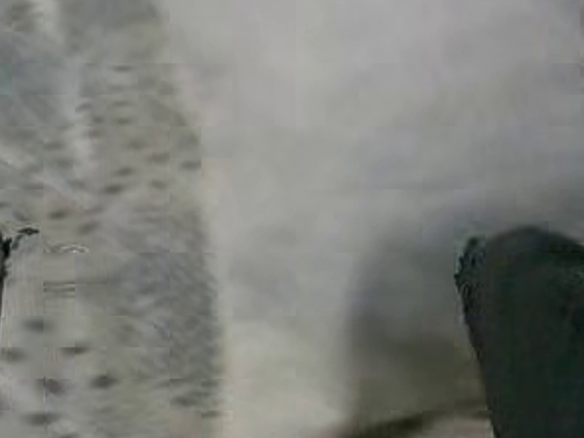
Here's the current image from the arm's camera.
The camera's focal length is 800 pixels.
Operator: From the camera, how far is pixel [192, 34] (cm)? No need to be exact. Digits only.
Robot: 36
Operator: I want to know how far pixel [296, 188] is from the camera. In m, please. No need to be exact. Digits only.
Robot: 0.26
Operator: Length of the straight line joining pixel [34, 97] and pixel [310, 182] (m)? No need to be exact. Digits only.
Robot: 0.20
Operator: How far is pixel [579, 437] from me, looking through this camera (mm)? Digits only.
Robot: 80
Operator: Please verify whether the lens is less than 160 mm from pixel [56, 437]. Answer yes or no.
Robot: no
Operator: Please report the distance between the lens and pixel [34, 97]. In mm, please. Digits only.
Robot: 400
